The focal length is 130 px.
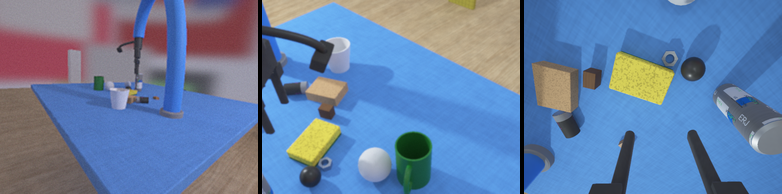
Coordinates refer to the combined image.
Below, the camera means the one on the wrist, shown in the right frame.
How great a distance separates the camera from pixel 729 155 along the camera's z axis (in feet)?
1.138

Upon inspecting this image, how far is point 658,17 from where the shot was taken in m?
0.221

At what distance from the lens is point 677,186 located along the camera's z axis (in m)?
0.408

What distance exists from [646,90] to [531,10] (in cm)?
23.8

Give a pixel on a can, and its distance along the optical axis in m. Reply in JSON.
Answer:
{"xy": [751, 118], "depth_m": 0.168}

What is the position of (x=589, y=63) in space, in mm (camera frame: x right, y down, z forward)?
(-125, -65, 258)

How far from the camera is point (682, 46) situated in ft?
0.783

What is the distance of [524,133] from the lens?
33.8 centimetres

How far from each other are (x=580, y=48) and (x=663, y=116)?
0.218 meters

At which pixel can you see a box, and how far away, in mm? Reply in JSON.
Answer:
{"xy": [556, 85], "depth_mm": 249}

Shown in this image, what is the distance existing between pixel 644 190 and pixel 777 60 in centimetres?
48.5

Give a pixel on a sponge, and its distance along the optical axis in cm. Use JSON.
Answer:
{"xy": [640, 78], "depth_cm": 23.9}

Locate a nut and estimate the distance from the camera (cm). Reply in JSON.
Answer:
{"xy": [674, 60], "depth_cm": 23.6}

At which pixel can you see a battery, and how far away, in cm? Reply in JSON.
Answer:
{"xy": [567, 123], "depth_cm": 28.5}

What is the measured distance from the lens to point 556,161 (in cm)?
37.9

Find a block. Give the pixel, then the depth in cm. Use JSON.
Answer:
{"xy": [591, 78], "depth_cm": 23.8}

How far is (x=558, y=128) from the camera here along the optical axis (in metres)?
0.328

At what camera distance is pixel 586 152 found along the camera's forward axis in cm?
35.9

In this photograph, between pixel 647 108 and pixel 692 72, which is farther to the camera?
pixel 647 108

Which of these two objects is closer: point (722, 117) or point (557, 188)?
point (722, 117)

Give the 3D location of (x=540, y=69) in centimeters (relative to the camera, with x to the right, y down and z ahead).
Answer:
(-20.3, -5.0, 23.6)

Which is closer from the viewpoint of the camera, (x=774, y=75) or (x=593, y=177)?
(x=774, y=75)

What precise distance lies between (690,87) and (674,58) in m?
0.072
